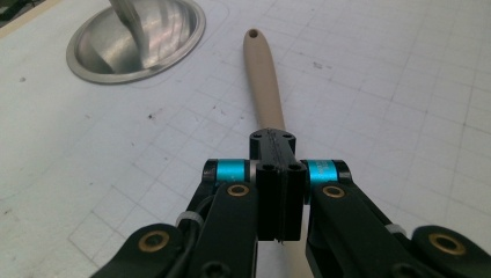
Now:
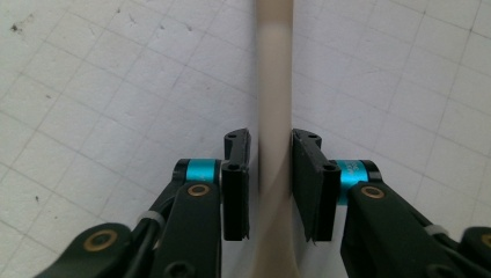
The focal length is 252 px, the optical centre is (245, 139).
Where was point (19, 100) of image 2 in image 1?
[147, 160]
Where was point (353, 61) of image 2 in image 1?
[376, 143]
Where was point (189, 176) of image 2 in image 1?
on the gripper
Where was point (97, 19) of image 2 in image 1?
[201, 112]
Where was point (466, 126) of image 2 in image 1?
[472, 192]
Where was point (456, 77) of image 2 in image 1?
[458, 155]
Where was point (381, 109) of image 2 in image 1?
[400, 176]
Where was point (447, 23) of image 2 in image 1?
[444, 119]
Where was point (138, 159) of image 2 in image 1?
hidden
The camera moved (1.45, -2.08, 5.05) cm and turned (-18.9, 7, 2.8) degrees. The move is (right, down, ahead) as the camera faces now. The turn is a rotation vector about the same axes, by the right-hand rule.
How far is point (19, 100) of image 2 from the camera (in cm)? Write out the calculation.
Same point in image 1: (147, 160)
Lens distortion: small
Without the rotation = (147, 160) rotated by (18.9, -7, -2.8) degrees = (105, 80)
Parallax in x = 105 - 19 = 86 px
Pixels from centre = 105 - 245 = -140 px
Depth = (focal length * move right - pixels from centre * move ahead) / parallax = (252 * 1.45 - (-140) * 5.05) / 86 = (365.4 - (-707)) / 86 = 1072.4 / 86 = 12.5 cm
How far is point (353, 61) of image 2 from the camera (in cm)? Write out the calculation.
Same point in image 1: (376, 143)
Lens distortion: small
Without the rotation = (376, 143) rotated by (18.9, -7, -2.8) degrees = (343, 53)
Parallax in x = 343 - 353 = -10 px
Pixels from centre = 343 - 245 = 98 px
Depth = (focal length * move right - pixels from centre * move ahead) / parallax = (252 * 1.45 - 98 * 5.05) / (-10) = (365.4 - 494.9) / (-10) = -129.5 / (-10) = 12.9 cm
